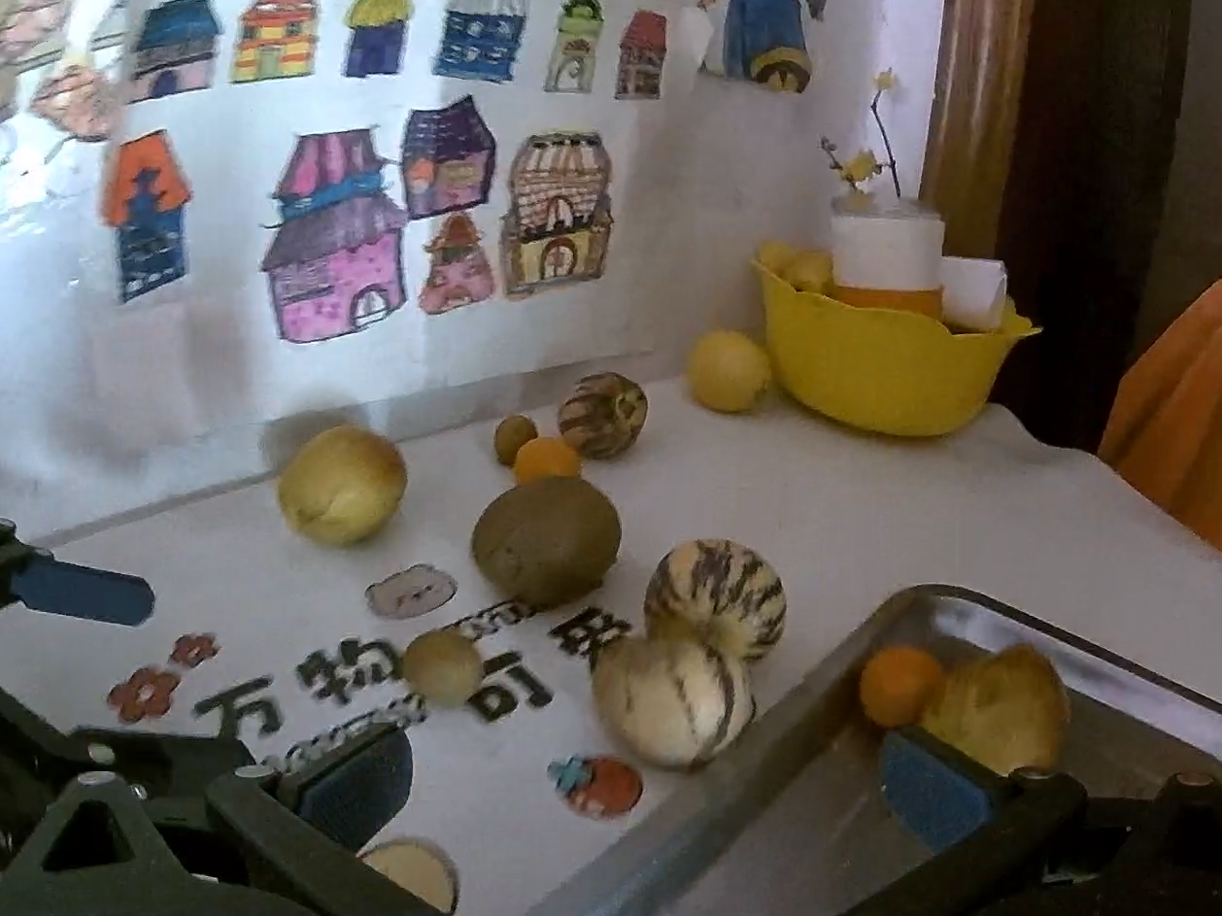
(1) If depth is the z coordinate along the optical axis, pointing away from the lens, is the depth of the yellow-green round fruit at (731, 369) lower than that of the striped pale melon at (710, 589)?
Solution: no
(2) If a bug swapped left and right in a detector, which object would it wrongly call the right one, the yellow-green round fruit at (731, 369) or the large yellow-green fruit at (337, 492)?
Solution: the large yellow-green fruit
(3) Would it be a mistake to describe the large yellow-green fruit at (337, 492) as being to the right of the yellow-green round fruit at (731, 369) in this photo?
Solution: yes
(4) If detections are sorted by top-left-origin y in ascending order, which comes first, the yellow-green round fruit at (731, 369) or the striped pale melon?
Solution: the yellow-green round fruit
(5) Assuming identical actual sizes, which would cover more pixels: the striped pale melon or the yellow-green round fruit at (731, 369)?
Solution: the striped pale melon
